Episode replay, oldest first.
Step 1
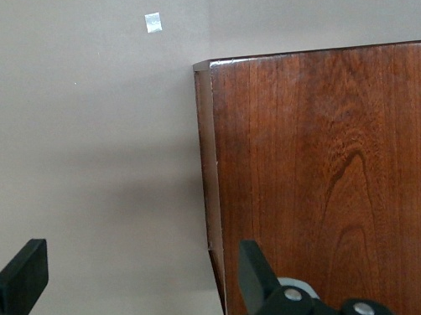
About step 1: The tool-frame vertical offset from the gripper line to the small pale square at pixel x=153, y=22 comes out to 19.7 cm up.
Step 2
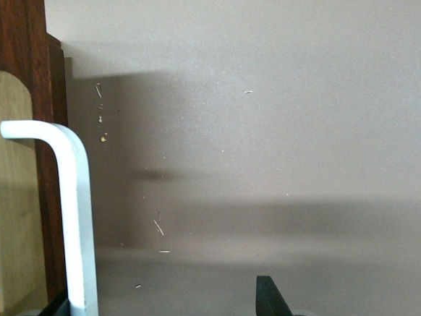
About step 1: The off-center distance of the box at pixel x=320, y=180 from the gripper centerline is 18.5 cm right.
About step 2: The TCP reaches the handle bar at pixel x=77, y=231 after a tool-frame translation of 3.6 cm left, 4.4 cm up and 4.6 cm back.
